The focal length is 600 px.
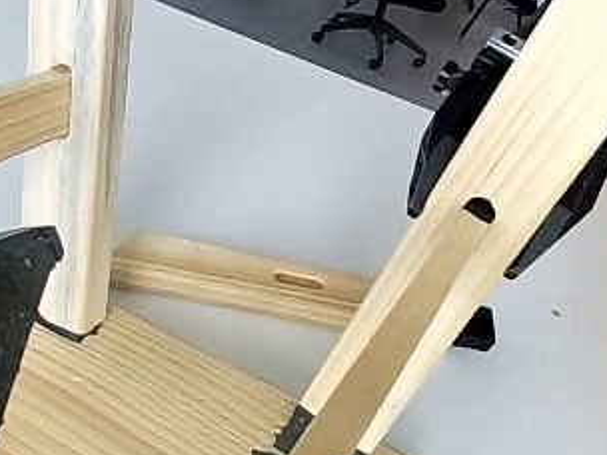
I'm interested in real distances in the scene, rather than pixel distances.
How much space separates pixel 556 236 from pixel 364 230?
254 millimetres

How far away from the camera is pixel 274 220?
0.45 metres

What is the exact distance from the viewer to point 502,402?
36.0 cm

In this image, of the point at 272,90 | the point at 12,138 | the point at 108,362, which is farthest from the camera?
the point at 272,90

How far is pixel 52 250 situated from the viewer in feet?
0.30

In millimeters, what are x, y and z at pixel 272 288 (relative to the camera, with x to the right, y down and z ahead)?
(-18, 36, 366)

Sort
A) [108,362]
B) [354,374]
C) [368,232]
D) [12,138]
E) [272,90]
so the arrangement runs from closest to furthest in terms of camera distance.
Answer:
1. [354,374]
2. [12,138]
3. [108,362]
4. [368,232]
5. [272,90]

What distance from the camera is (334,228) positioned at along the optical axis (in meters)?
0.46

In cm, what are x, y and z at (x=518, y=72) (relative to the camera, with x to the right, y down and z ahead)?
(6.9, -5.0, 19.0)

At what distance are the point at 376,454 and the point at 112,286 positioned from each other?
0.575ft

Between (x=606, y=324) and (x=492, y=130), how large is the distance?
1.064ft

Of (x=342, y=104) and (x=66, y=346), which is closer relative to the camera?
(x=66, y=346)

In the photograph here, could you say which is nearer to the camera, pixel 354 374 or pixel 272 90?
pixel 354 374

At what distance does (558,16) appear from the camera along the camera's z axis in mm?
181

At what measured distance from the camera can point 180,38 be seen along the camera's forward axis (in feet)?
2.27

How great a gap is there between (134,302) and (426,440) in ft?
0.58

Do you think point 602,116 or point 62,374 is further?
point 62,374

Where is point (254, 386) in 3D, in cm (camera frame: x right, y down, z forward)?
(-2.3, 7.5, 29.2)

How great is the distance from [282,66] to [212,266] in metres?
0.41

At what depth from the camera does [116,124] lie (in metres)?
0.26

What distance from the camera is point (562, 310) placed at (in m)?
0.45

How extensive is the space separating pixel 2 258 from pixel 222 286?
0.919 ft

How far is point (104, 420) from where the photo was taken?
10.17 inches
